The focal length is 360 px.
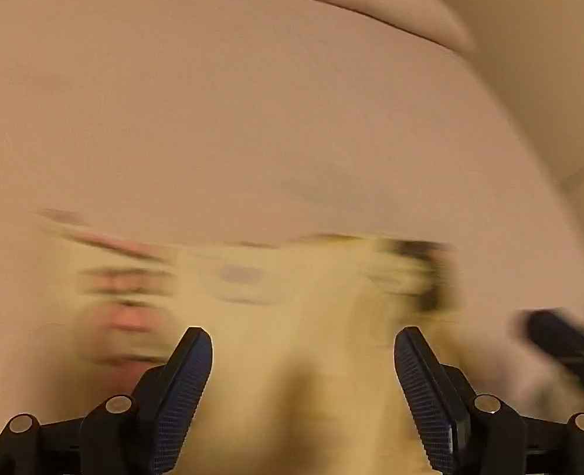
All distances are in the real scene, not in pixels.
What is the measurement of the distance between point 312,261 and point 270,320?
0.051 m

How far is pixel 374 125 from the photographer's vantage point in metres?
0.392

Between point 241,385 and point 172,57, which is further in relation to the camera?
point 172,57

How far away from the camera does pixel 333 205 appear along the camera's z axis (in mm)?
295

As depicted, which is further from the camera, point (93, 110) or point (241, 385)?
point (93, 110)

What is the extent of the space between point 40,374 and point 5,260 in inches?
2.74

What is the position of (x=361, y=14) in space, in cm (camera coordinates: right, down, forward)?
(12.8, -42.3, 58.9)

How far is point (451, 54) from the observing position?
72.4 cm

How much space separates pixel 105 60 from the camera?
0.269 metres

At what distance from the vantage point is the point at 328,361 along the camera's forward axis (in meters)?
0.207

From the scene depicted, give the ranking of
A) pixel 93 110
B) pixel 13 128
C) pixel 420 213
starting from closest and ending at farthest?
pixel 13 128 → pixel 93 110 → pixel 420 213

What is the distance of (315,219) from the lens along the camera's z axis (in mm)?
278

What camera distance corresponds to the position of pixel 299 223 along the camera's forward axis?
0.883 feet

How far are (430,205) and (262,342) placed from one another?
24.7 centimetres

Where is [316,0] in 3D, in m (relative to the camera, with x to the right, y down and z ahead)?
(0.039, -0.407, 0.531)

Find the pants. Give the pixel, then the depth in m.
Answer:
[285, 365], 0.196 m

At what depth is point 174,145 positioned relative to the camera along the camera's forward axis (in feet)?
0.838

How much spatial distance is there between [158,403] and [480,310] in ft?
1.041
